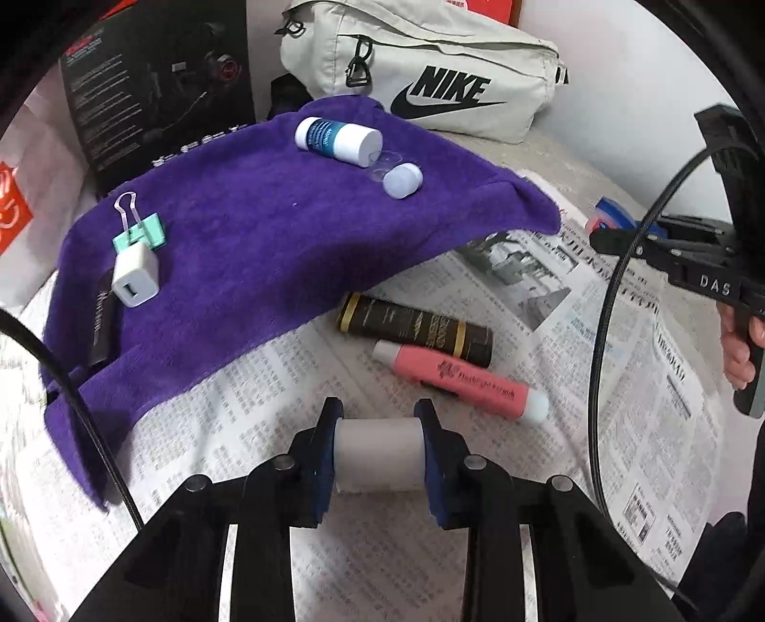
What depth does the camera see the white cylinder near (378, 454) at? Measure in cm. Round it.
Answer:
9cm
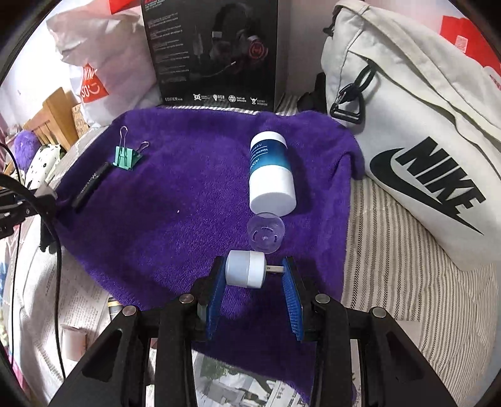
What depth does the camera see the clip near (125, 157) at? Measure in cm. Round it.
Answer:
19cm
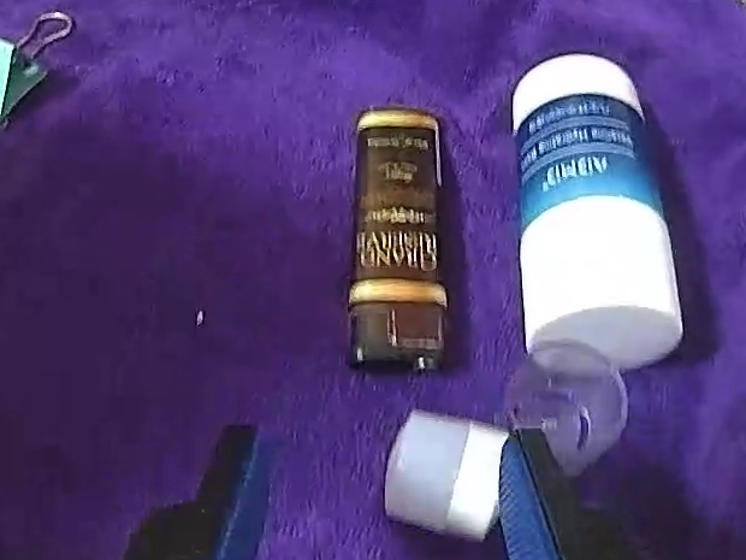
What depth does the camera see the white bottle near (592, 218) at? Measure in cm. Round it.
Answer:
16cm
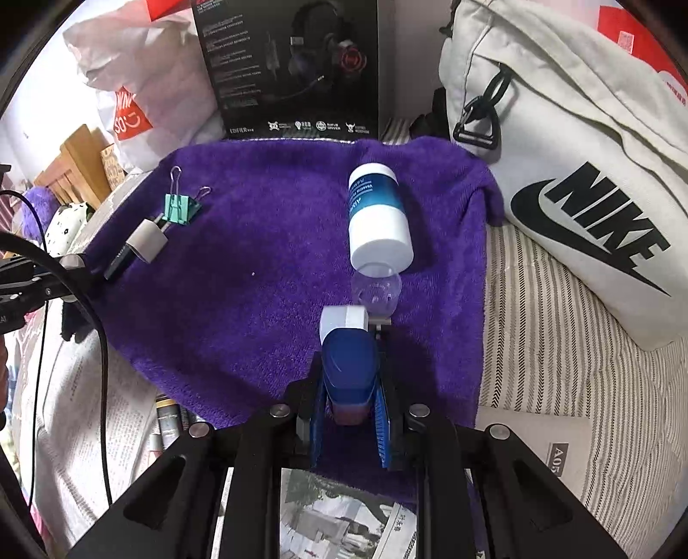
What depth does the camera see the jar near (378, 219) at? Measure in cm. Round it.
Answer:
14cm
